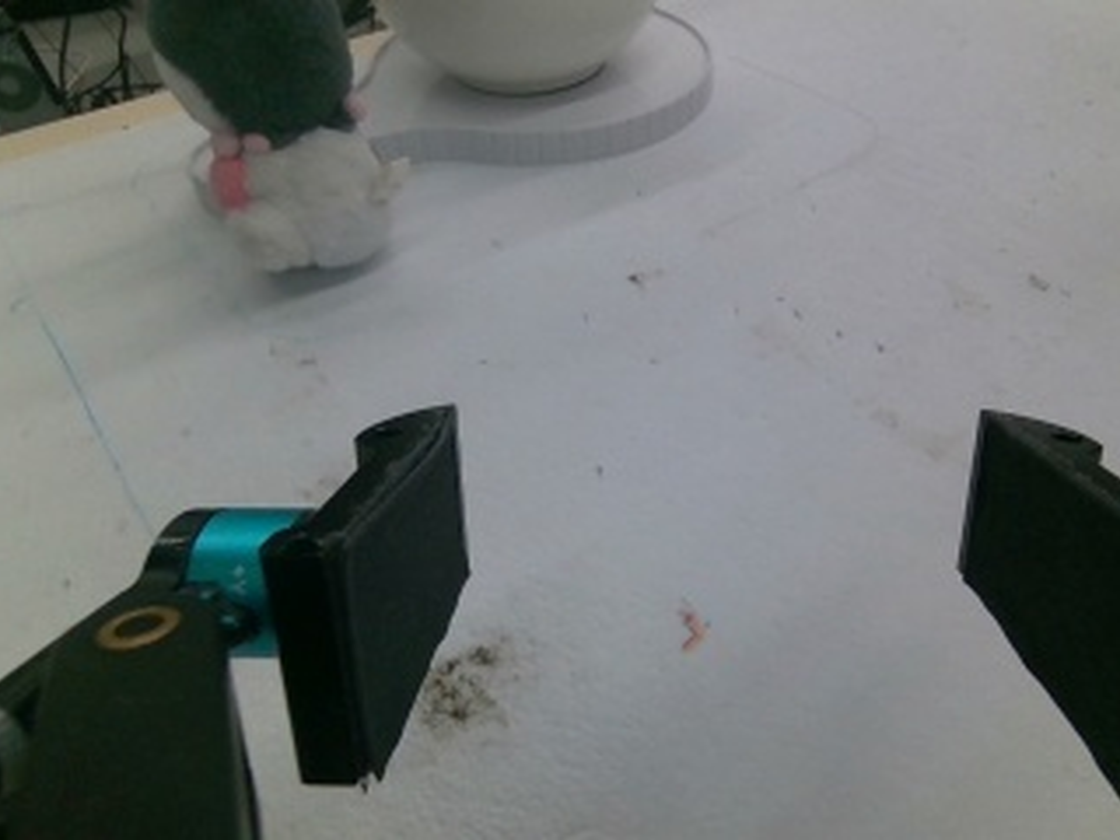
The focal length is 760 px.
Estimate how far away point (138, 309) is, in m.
0.263
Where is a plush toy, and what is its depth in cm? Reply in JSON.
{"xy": [250, 54], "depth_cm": 22.6}
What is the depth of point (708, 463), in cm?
21.7
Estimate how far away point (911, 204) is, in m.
0.308
